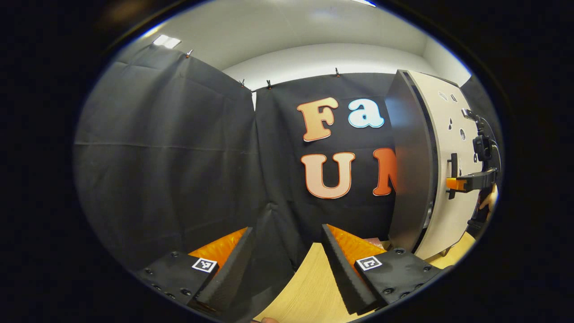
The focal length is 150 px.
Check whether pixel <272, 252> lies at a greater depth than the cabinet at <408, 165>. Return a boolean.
true
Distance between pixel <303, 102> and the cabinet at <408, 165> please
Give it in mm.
790 mm
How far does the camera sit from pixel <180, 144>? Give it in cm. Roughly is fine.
47 cm
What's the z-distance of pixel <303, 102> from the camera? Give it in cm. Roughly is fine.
92 cm
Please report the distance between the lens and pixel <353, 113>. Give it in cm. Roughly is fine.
79 cm
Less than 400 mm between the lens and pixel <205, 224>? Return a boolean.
false
